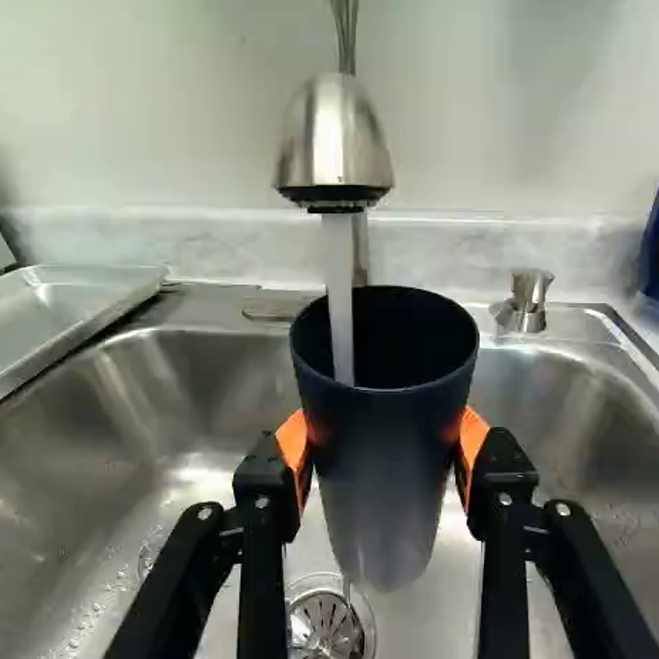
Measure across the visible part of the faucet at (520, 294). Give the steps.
True span ≈ 6.6 cm
Edges: (515, 331), (525, 268)
Span in pixels = √((525 - 515)² + (331 - 268)²) = 64 px
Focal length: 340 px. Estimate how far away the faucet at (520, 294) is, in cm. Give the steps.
Depth = focal length × true span / span in pixels = 340 × 6.6 / 64 = 35.1 cm
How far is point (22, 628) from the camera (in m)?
0.284
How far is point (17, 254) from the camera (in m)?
0.486
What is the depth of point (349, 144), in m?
0.132
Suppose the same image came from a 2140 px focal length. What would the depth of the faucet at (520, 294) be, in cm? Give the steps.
Depth = focal length × true span / span in pixels = 2140 × 6.6 / 64 = 220.7 cm
